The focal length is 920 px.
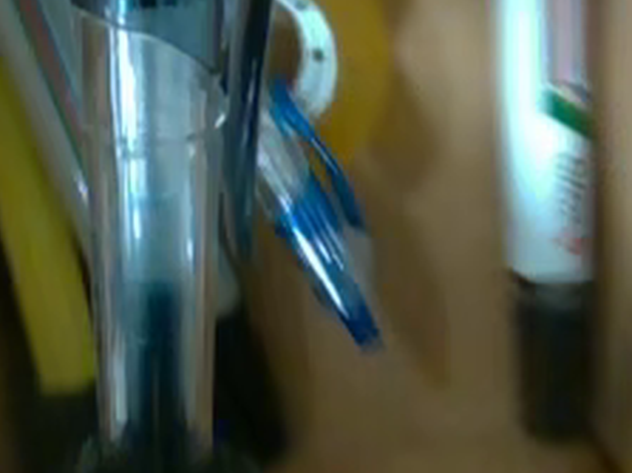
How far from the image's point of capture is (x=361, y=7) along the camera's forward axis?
0.18 m

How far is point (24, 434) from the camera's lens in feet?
0.68

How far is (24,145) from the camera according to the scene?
16.9 cm

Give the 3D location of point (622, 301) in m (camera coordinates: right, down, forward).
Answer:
(0.063, 0.013, 0.210)

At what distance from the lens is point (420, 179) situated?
0.666ft

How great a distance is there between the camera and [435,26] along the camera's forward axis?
0.19 meters

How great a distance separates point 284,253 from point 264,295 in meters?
0.01

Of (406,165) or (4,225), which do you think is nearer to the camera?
(4,225)

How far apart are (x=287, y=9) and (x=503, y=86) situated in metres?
0.05

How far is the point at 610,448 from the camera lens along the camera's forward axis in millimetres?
220

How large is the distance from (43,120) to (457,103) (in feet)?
0.28

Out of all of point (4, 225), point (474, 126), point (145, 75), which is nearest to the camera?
point (145, 75)

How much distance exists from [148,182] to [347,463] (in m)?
0.17

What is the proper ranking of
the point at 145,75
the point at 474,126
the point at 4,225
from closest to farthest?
the point at 145,75, the point at 4,225, the point at 474,126

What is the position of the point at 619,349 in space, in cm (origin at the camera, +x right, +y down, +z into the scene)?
(6.3, 2.4, 21.3)

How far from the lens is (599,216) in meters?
0.21

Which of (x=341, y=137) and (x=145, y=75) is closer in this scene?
(x=145, y=75)

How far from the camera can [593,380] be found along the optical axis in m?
0.22

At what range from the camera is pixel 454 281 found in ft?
0.70

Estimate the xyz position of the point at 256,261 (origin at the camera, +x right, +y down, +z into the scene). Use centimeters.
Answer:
(-1.4, 0.5, 20.6)

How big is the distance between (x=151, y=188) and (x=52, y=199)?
0.344 ft

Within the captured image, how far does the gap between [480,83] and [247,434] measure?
0.310 feet
